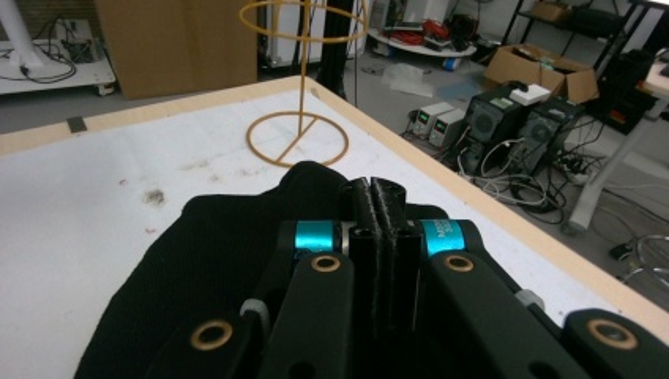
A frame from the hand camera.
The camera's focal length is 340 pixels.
i need the depth for point (283, 49)
Answer in a sentence. The camera is 1.98m from point (283, 49).
Estimate the camera's range to point (166, 176). Answer in a sentence. Its depth is about 0.44m.
How far into the scene is point (216, 82), counting from the camera? Answer in a sentence. That's 1.93m.
Find the difference in distance from the camera, point (377, 81) versus point (300, 128). Tell me briefly. About 1.87m further away.
Calculate the distance from point (283, 49) to point (108, 296). Answer in a sentence. My estimate is 1.91m.
What's the distance from my viewpoint to point (108, 296)? Tell me briefly. Maybe 0.31m.
how far away is point (403, 135) from the camera in this shot
Answer in a sentence. The camera is 1.87m from point (403, 135).
